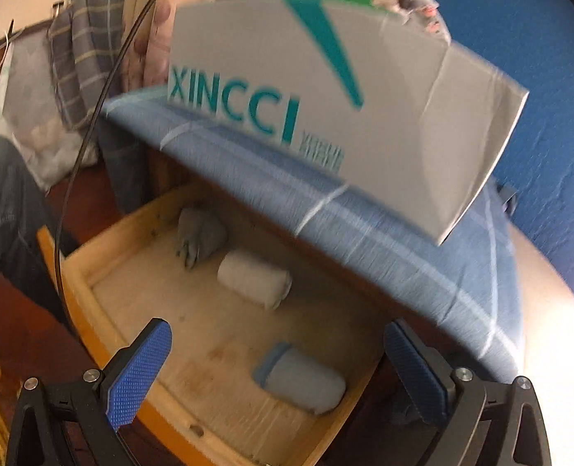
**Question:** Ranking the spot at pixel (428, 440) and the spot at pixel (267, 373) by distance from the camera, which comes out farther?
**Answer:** spot at pixel (267, 373)

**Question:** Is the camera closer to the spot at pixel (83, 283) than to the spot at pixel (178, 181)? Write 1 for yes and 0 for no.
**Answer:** 1

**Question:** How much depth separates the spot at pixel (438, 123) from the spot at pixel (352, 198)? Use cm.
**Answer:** 4.7

